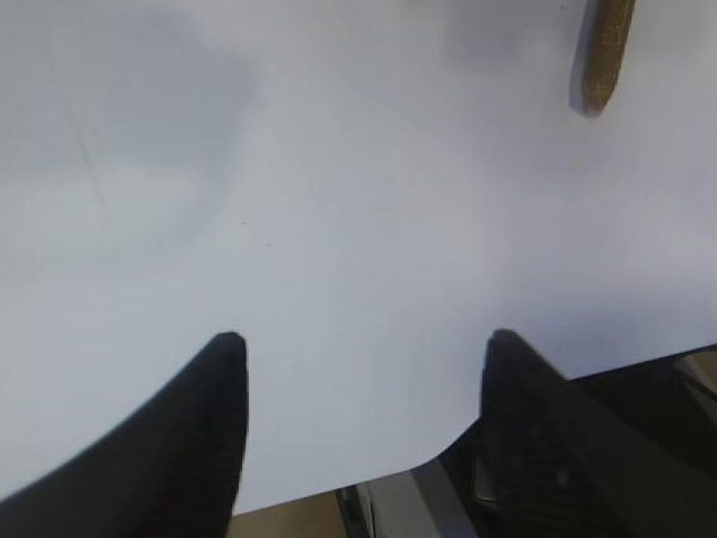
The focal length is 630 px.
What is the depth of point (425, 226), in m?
0.282
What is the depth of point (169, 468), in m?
0.075
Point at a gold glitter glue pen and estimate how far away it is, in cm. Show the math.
Position in the image: (613, 18)
Opposite edges: (595, 13), (630, 21)
Apparent size = sqrt((630 - 595)^2 + (21 - 13)^2) = 36 px
True size ≈ 1.4 cm
Depth = focal length * true size / apparent size = 630 * 1.4 / 36 = 24.5 cm
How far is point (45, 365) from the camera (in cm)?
27.0
